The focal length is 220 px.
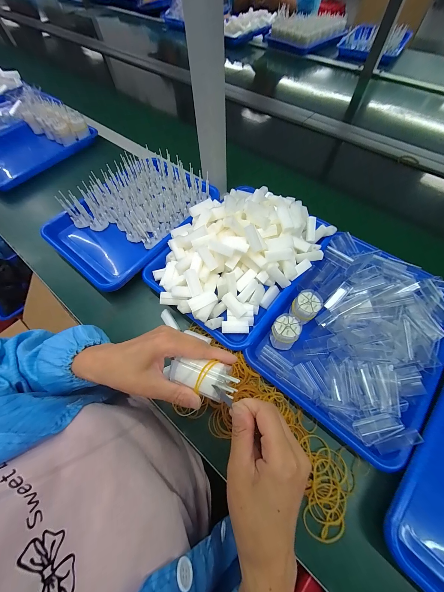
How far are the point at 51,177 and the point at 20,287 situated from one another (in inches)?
15.13

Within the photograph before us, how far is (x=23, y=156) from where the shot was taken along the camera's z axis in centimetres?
71.0

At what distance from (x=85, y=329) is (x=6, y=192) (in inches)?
22.70

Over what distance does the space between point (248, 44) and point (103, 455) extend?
162.1cm

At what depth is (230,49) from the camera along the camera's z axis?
40.38 inches

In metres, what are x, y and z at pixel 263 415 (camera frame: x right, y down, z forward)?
(0.037, 0.107, 0.197)

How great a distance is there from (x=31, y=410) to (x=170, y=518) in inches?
6.95

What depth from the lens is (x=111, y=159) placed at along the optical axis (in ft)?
2.237

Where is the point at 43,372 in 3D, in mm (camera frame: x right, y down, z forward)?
(-200, 86, 245)

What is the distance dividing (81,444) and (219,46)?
57.0 cm

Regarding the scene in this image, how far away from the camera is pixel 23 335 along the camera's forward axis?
30.4 centimetres

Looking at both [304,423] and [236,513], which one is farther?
[304,423]

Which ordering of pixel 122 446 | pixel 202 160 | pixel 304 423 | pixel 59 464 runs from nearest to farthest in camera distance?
pixel 59 464
pixel 122 446
pixel 304 423
pixel 202 160

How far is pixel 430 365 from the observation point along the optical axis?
1.008 feet

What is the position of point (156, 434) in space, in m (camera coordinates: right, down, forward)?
(-0.098, 0.208, 0.328)

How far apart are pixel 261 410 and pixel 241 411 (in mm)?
19

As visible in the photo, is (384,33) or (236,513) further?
(384,33)

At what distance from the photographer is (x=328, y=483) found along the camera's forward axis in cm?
28.5

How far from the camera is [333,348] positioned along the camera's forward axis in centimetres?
34.6

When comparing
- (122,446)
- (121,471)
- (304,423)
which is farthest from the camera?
(304,423)

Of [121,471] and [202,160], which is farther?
[202,160]

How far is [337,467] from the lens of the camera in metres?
0.295

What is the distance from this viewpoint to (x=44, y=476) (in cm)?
17.8
